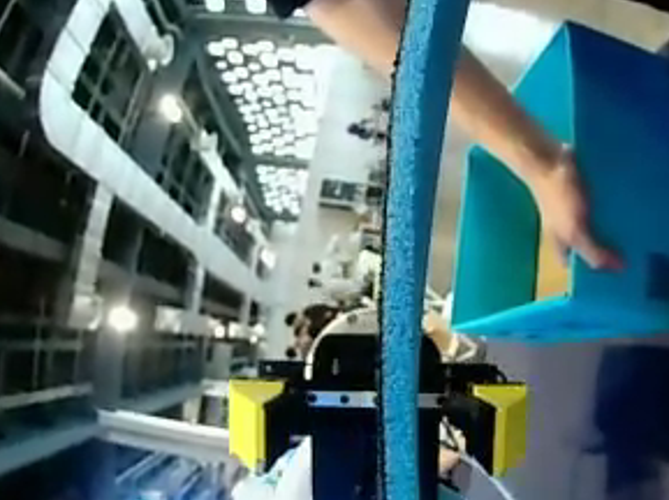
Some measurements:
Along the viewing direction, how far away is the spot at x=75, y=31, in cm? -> It's 439.2 centimeters away.
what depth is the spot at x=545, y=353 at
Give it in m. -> About 0.663 meters from the camera.
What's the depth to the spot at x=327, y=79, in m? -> It's about 7.452 meters away.
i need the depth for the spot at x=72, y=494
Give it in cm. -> Close to 547.0 centimeters.
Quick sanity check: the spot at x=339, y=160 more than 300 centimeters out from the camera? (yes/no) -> yes
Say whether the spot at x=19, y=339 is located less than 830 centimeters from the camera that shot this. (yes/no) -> yes
